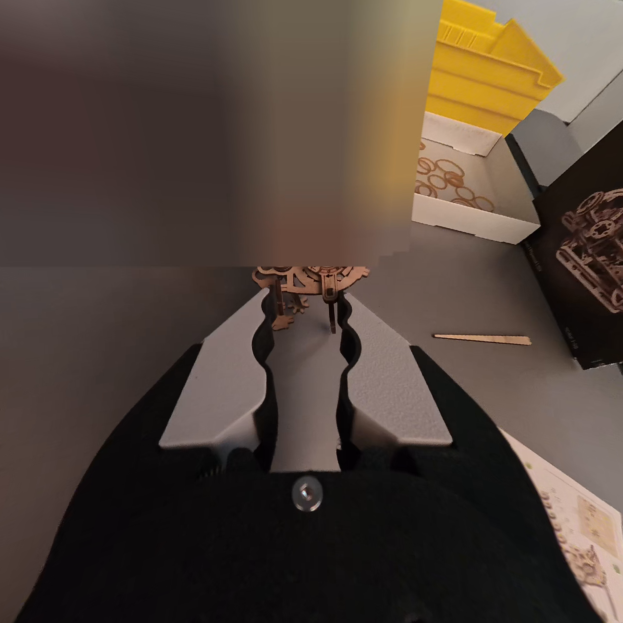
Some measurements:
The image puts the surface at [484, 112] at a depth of 36.7 centimetres.
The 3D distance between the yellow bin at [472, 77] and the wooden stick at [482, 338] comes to 33.5 centimetres.
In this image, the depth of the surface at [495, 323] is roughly 26.4 centimetres.
